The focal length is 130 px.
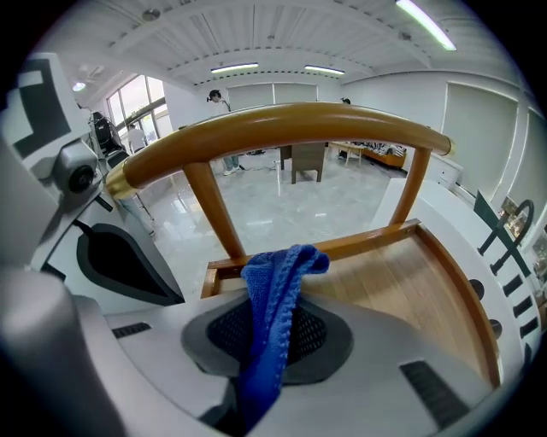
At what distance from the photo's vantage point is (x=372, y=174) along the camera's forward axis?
206.2cm

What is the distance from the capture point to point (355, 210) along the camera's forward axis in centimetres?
125.6

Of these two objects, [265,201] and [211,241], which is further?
[265,201]

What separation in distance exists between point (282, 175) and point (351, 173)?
1300 mm

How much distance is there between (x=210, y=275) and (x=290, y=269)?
93mm

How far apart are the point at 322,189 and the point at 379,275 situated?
1741mm

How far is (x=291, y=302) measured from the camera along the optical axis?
70 mm

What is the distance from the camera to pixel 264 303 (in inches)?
3.04

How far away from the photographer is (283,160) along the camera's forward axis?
2028 mm

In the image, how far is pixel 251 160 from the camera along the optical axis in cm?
304.0

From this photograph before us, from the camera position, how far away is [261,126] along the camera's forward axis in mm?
69

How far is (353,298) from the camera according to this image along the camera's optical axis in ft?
0.328

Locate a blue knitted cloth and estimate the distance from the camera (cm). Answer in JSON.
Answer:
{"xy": [279, 281], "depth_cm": 7.9}

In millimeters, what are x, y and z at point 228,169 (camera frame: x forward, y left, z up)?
(2613, 924, 1219)

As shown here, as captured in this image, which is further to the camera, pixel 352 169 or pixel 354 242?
pixel 352 169

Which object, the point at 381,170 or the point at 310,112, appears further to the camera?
the point at 381,170

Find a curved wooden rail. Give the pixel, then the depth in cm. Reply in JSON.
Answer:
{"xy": [282, 128], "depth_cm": 7.0}

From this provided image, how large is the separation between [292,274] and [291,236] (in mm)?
988

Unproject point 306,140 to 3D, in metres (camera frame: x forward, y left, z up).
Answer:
(0.078, -0.024, 0.059)
